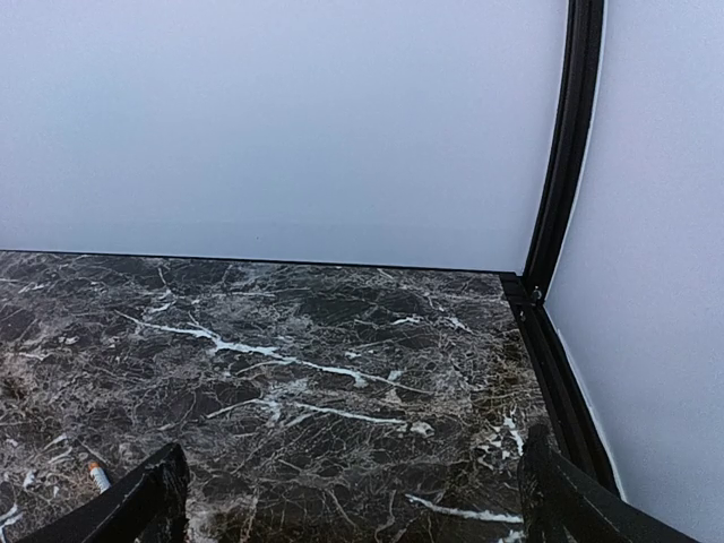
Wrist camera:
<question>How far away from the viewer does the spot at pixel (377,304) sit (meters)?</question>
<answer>0.389 m.</answer>
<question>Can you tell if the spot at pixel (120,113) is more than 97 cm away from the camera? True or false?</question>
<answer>False.</answer>
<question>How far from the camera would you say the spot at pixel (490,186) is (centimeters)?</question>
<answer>42.1 cm.</answer>
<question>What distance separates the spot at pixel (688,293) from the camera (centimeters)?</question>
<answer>20.7 cm.</answer>
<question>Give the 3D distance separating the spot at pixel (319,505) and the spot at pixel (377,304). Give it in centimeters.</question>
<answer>21.5 cm.</answer>
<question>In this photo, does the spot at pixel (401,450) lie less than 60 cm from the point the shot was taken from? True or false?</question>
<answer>True.</answer>
